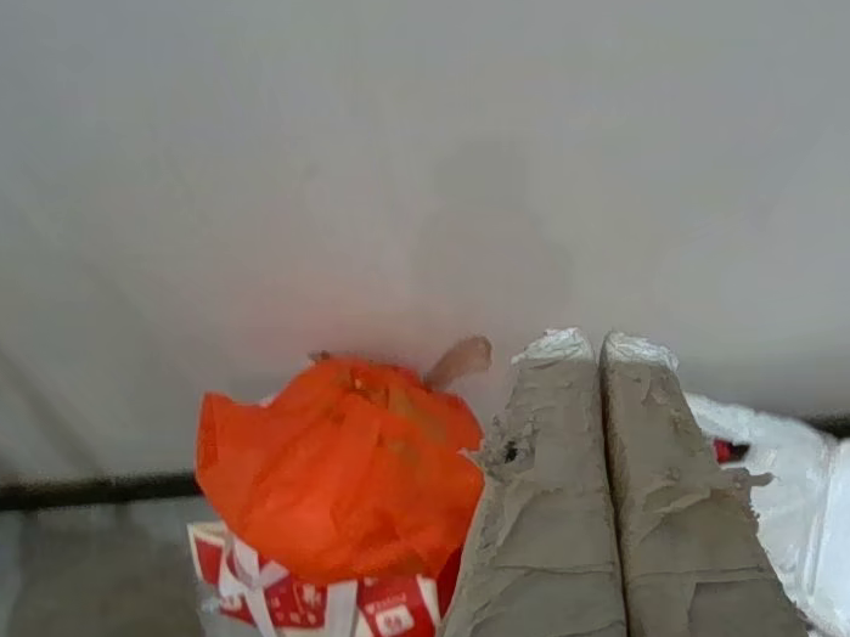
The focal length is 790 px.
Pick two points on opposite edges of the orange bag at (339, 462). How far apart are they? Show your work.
True size ≈ 19.7 cm
Edge pixels: (339, 356), (339, 580)
Apparent size = 580 − 356 = 224 px
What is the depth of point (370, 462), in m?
0.639
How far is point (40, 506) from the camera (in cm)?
95.9
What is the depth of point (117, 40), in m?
0.473
